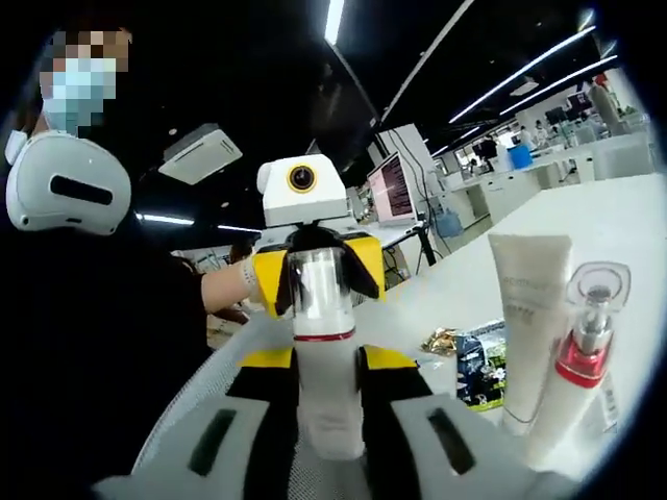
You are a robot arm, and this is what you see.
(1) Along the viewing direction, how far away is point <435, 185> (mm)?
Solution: 3565 mm
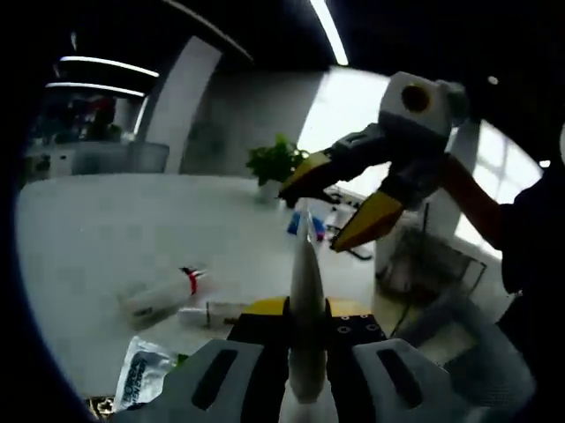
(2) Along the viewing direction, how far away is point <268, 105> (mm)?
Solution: 2317 mm
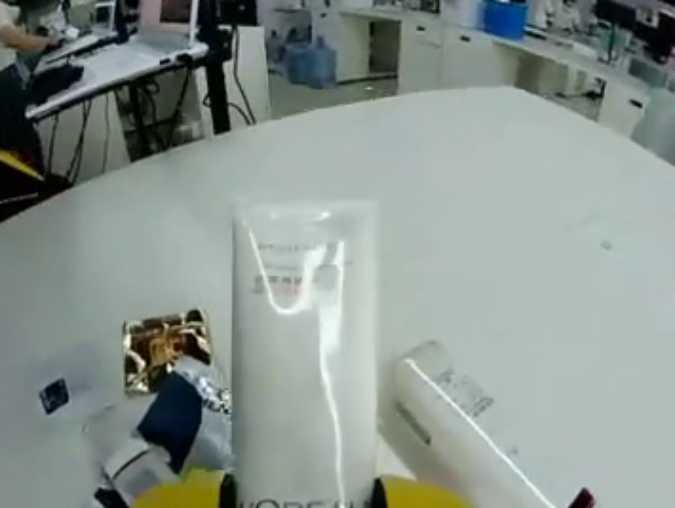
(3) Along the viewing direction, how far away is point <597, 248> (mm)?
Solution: 360 mm
